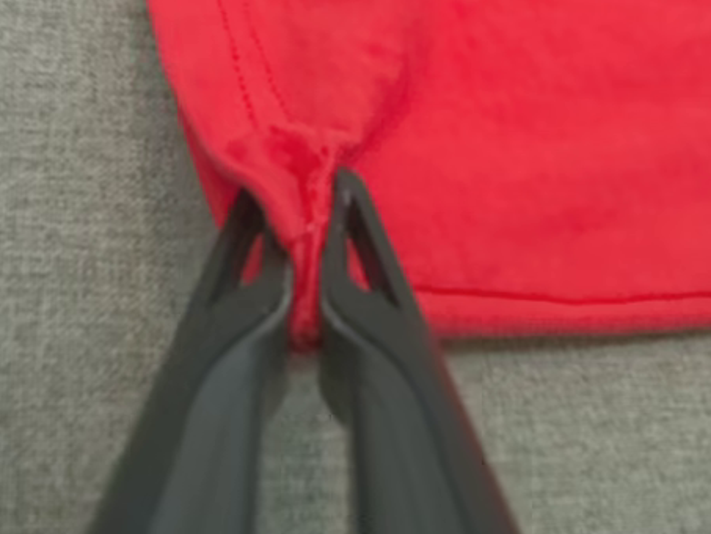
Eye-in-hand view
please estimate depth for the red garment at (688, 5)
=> approx. 17.2 centimeters
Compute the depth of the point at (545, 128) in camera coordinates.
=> approx. 14.5 centimeters
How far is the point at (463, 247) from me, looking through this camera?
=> approx. 13.0 centimeters
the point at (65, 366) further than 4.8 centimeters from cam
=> yep
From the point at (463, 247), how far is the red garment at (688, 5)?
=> approx. 8.9 centimeters
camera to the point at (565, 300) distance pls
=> approx. 13.4 centimeters
